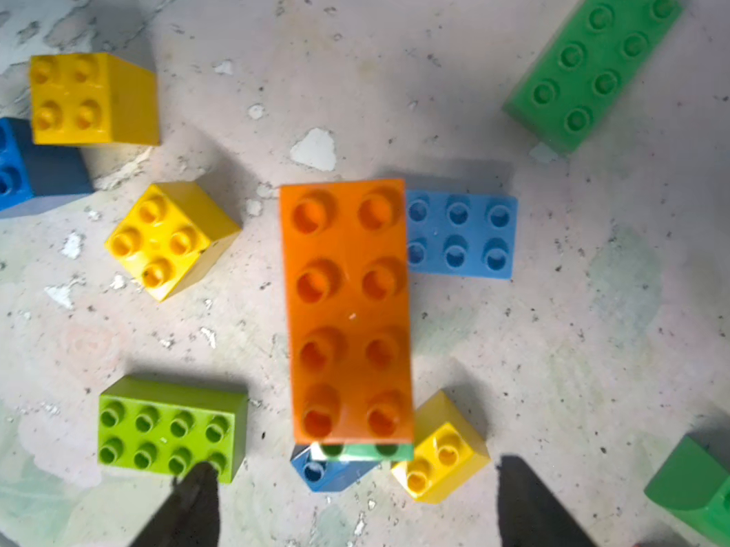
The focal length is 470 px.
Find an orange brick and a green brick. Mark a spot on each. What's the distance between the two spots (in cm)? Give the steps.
Orange brick: pixel (341, 221), depth ≈ 11.5 cm
Green brick: pixel (585, 69), depth ≈ 18.3 cm
Difference in the image plane ≈ 10.9 cm
Depth difference = 18.3 - 11.5 = 6.8 cm
Straight-line distance = √(difference in the image plane² + depth difference²) = √(10.9² + 6.8²) = 12.8 cm
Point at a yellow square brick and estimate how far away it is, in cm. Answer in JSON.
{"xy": [94, 94], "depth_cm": 18.1}
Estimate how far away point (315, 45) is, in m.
0.211
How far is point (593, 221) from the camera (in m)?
0.205
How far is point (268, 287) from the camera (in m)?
0.220
